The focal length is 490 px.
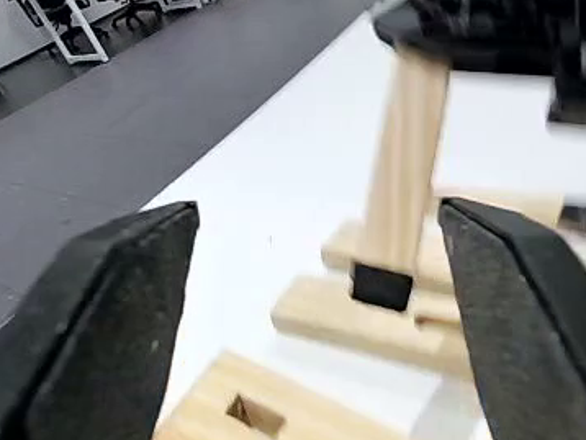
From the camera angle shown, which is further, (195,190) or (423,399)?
(195,190)

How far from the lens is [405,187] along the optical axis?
24.4 centimetres

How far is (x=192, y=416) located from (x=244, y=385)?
0.033 metres

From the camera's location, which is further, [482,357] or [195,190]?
[195,190]

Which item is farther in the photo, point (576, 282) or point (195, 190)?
point (195, 190)

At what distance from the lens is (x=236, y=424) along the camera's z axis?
28.0 centimetres

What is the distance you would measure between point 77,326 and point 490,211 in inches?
2.56

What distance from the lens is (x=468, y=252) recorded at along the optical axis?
84 millimetres

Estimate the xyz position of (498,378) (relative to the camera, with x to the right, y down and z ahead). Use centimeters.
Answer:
(3.2, 2.5, 7.4)

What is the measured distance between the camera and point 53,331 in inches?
2.48

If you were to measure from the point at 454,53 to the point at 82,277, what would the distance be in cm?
19.4

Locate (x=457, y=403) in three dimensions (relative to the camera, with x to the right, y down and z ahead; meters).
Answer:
(0.089, 0.099, 0.261)

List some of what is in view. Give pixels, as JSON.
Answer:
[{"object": "black cap", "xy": [380, 285]}]

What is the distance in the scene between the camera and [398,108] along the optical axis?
23.7 cm

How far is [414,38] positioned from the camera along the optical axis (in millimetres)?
219

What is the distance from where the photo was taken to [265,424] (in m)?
0.285

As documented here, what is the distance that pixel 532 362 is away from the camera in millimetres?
62

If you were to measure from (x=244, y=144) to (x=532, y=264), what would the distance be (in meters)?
0.611
